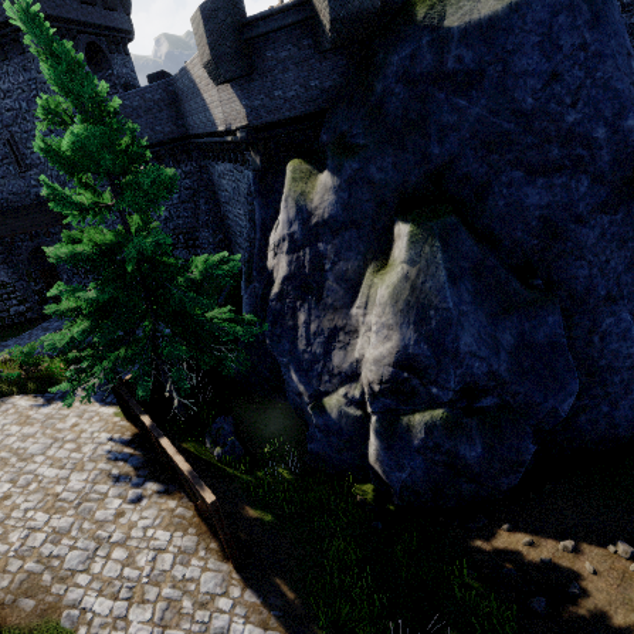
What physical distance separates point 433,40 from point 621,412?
967 cm

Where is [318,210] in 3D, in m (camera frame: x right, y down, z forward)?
(-0.02, -2.73, 11.92)

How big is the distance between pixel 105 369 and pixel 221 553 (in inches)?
212

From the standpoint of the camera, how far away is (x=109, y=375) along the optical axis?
11.1m

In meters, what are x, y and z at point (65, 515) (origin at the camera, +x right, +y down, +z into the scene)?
(-5.54, 4.39, 9.29)

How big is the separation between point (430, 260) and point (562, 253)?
3109 millimetres

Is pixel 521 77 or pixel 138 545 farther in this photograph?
pixel 521 77

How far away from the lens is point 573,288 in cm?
1099

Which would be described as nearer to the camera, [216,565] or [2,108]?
[216,565]

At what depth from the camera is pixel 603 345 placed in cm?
1110

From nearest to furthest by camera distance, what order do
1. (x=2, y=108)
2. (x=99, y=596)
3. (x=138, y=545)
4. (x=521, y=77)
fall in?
1. (x=99, y=596)
2. (x=138, y=545)
3. (x=521, y=77)
4. (x=2, y=108)

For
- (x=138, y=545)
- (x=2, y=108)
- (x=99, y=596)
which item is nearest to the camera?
(x=99, y=596)

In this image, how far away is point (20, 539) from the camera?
8636 millimetres

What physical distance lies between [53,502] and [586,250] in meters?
13.3

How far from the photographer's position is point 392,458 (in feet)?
35.4

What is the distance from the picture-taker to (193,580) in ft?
27.0

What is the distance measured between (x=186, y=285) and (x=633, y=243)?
10.5m

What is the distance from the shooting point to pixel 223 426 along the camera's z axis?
499 inches

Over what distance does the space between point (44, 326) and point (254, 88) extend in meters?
19.7

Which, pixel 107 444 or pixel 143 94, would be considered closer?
pixel 107 444

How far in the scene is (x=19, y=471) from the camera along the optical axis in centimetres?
1033

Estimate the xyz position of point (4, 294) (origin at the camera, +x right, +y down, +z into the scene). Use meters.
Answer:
(-19.09, -1.39, 25.78)

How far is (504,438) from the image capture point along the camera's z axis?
10.3 m
